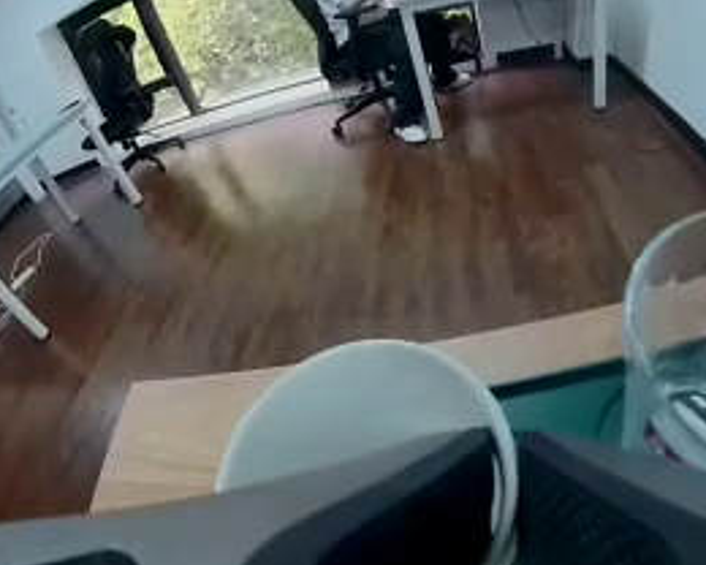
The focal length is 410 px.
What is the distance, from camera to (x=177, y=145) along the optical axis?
3.56 meters

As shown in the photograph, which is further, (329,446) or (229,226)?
(229,226)

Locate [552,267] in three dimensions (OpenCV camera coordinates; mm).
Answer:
(658, -40, 1254)

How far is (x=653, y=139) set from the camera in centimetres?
143.7

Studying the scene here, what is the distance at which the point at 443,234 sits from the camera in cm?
157.1

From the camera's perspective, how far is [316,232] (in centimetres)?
190.8

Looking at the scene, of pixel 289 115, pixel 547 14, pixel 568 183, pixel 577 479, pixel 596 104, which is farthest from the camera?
pixel 289 115

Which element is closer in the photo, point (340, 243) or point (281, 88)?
point (340, 243)

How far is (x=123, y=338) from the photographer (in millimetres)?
1966

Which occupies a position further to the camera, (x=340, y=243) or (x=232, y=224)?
(x=232, y=224)

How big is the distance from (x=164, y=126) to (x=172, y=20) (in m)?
0.97

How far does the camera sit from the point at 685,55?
1149mm

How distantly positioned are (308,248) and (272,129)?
157.9 centimetres

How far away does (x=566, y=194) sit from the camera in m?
1.44

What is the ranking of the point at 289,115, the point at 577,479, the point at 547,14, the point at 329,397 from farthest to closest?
the point at 289,115 → the point at 547,14 → the point at 329,397 → the point at 577,479

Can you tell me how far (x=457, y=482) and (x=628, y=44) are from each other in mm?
2508

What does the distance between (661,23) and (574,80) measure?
766mm

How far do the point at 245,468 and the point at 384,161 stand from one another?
2.10 m

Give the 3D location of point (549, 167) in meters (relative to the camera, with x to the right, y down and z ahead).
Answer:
(0.840, -0.503, 1.587)

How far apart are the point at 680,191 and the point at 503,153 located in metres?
0.84

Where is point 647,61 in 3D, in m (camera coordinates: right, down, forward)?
(1.416, -1.118, 1.491)

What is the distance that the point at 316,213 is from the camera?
2.02 meters

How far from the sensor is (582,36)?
1.96m
